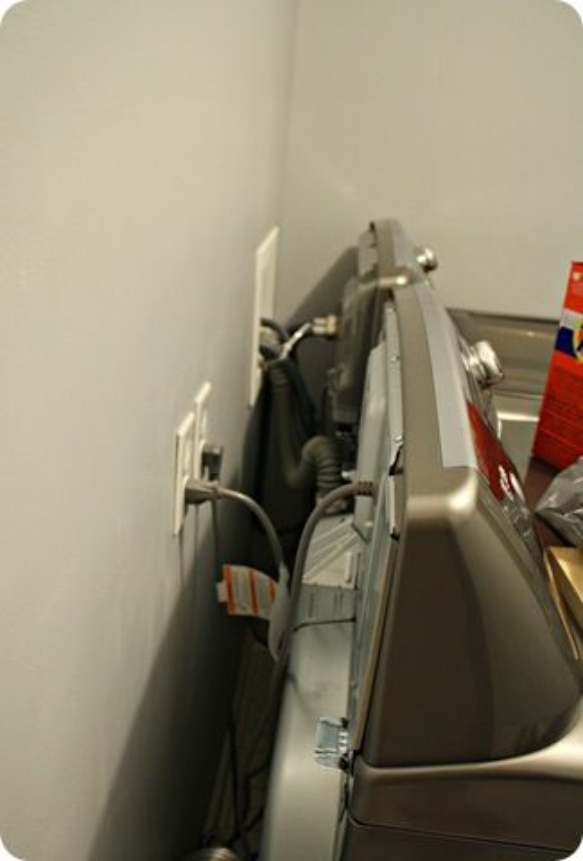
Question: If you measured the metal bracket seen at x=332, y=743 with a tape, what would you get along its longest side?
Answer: 0.04 meters

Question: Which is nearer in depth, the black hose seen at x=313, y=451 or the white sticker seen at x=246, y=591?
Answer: The white sticker

